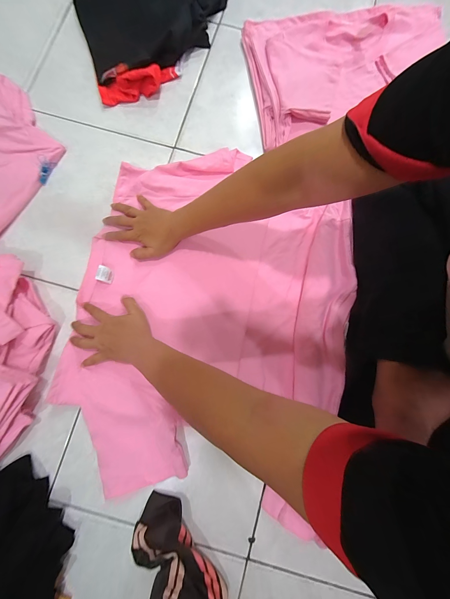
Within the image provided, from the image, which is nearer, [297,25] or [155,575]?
[155,575]

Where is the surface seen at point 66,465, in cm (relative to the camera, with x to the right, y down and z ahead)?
(-31.4, 32.7, 45.9)

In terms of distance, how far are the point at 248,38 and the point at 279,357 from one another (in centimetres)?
79.6

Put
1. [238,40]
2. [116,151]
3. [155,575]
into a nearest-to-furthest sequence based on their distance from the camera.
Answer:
1. [155,575]
2. [116,151]
3. [238,40]

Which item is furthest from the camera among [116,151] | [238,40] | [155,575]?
[238,40]

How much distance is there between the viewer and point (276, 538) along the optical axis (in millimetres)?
438

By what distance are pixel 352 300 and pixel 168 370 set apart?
37.1cm

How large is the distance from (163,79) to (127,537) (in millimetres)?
1019

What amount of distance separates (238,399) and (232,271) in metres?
0.302

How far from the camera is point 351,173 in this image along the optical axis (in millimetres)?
266

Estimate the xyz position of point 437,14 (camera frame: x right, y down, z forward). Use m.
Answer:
(0.561, -0.752, 0.613)

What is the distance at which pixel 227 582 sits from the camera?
1.408ft

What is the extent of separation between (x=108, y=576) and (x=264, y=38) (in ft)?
3.935

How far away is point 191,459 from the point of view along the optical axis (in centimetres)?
46.4

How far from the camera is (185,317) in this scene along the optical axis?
487mm

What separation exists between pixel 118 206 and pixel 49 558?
0.683 m

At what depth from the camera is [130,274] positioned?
50.4cm

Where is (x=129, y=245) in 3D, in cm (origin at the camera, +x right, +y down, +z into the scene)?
(-21.1, -12.0, 51.4)

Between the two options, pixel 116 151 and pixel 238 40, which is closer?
pixel 116 151

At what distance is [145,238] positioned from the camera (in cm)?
48.4

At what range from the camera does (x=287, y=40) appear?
0.571m

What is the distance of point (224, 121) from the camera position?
59.2 cm

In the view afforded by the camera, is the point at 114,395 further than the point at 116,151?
No
